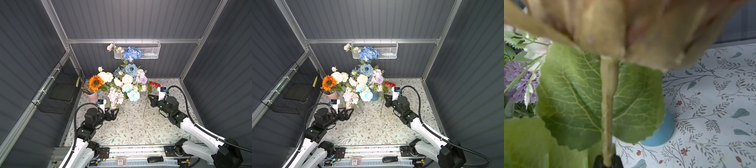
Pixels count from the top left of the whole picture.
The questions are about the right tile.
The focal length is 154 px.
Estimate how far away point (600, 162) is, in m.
0.085
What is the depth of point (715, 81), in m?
0.381
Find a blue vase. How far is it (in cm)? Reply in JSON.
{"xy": [661, 136], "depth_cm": 32.4}
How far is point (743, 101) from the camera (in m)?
0.320
